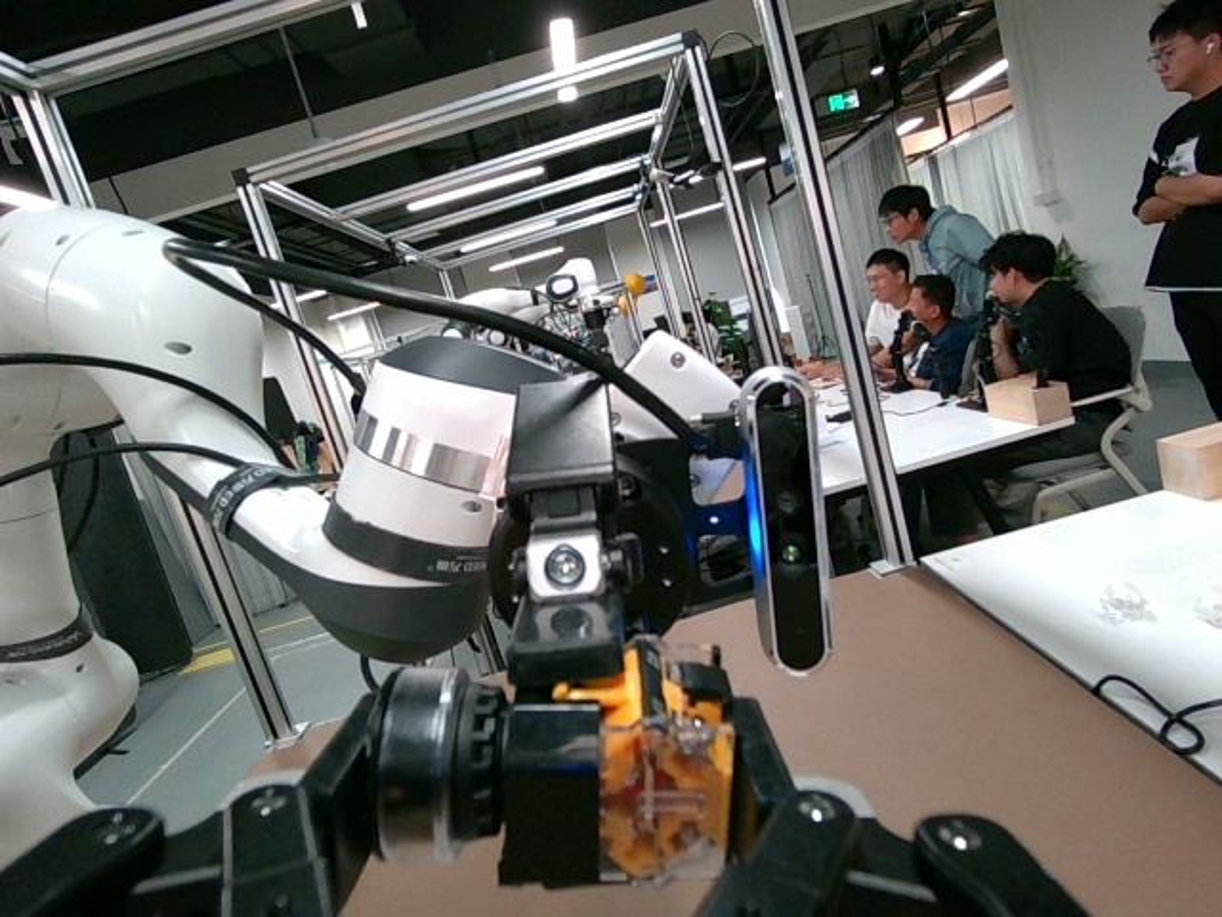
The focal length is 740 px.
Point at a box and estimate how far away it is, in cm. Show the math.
Pixel: (1190, 457)
Opposite edges: (1189, 432), (1189, 495)
Size in pixels = 495 - 432 = 63 px
Actual size ≈ 10.8 cm
Depth = focal length * actual size / size in pixels = 740 * 10.8 / 63 = 126.9 cm
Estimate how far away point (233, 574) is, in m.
1.274
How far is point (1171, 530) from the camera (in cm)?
114.4
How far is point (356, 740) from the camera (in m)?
0.133
